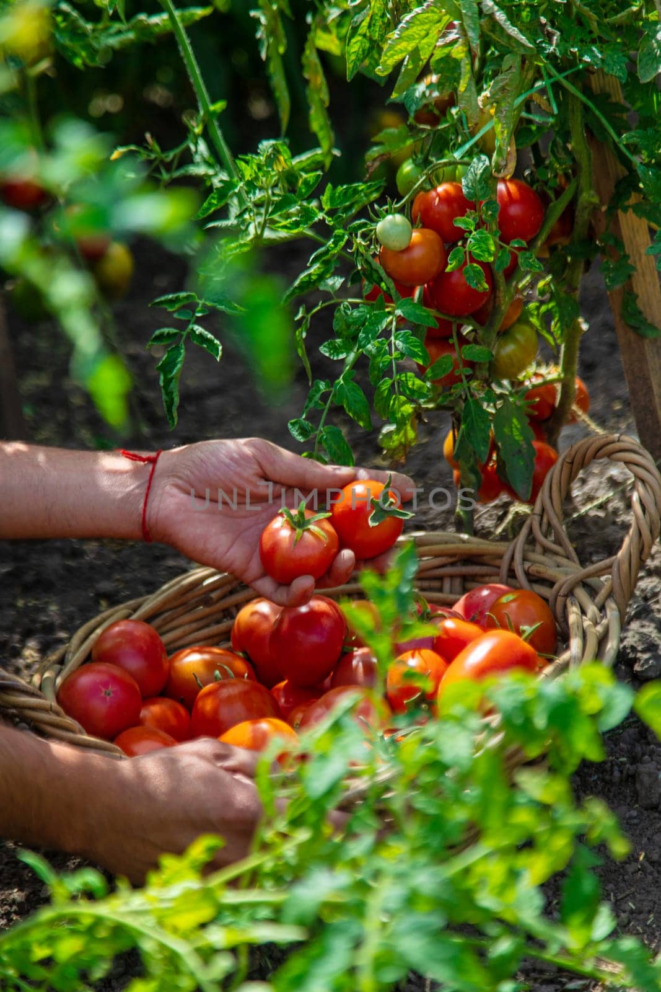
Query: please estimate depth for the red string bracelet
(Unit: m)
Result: ~1.042 meters
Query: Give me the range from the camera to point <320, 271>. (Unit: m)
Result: ~0.970 meters
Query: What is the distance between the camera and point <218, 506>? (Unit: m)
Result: ~1.041 meters
